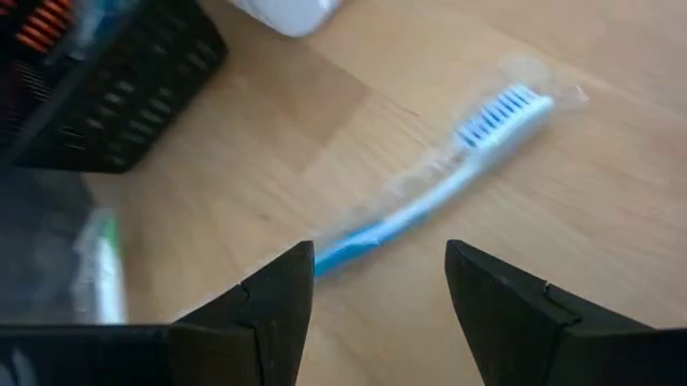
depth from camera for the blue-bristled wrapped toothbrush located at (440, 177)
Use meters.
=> 0.126 m
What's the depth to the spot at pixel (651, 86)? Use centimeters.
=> 11.0 cm
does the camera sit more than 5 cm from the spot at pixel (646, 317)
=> yep
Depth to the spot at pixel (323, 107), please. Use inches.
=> 6.0 in
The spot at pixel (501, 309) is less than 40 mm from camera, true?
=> nope
